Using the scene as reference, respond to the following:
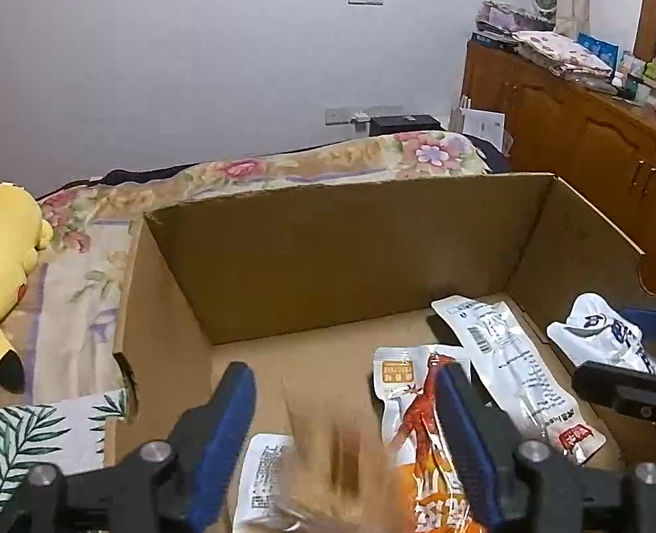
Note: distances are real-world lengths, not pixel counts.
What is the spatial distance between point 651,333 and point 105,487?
239 millimetres

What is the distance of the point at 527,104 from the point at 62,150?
2.099 m

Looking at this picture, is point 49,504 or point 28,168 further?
point 28,168

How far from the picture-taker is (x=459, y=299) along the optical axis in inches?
12.77

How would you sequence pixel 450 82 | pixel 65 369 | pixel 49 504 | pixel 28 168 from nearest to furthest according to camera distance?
pixel 49 504 < pixel 65 369 < pixel 28 168 < pixel 450 82

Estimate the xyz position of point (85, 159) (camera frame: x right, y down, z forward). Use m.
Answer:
(-1.118, -0.488, 1.591)

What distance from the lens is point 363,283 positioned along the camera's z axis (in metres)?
0.303

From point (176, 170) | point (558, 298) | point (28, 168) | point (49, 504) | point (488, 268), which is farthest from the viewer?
point (28, 168)

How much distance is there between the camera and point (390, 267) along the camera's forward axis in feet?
0.986

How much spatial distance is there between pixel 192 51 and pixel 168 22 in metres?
0.171

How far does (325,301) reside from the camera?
304mm

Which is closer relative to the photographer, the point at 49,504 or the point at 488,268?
the point at 49,504

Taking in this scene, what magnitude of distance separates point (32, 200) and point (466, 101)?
2000 mm

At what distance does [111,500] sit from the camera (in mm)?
64

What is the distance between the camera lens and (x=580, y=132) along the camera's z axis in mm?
1311

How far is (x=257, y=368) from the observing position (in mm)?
292

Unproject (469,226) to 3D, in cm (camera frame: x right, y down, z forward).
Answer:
(10.7, -3.0, 29.4)

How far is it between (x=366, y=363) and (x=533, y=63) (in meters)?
1.712

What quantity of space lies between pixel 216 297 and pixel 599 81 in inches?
66.08

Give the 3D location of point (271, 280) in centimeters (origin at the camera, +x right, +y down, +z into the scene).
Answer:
(-3.9, 1.0, 28.0)

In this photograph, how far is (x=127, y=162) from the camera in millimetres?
1685

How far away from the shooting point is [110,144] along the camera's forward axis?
1.598 metres

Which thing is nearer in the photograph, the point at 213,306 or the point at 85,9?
the point at 213,306
